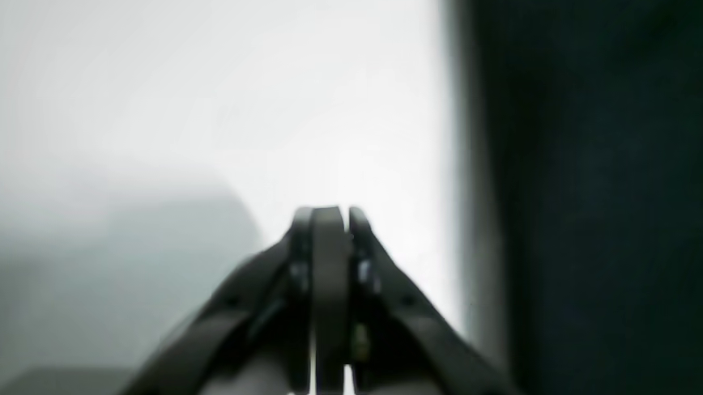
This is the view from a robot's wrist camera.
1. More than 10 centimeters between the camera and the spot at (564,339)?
Yes.
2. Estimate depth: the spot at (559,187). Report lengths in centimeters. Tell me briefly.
Maybe 17.9 centimeters.
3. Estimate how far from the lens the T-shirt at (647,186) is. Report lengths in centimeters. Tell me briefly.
The camera is 18.5 centimeters from the T-shirt at (647,186).
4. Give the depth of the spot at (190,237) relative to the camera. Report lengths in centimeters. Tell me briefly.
Somewhere near 14.8 centimeters.
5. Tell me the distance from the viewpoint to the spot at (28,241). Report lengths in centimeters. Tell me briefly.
Looks like 14.1 centimeters.
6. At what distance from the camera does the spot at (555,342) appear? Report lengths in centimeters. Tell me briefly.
17.0 centimeters.
